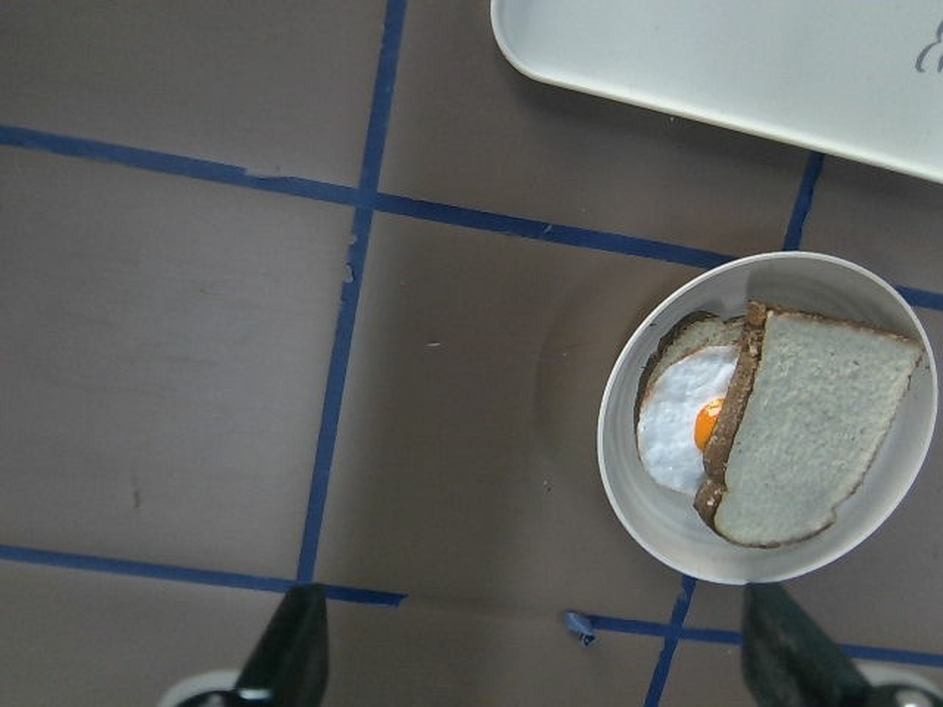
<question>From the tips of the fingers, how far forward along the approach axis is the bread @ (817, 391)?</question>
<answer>Roughly 21.2cm</answer>
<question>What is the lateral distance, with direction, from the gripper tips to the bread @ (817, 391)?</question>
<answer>17.3cm right</answer>
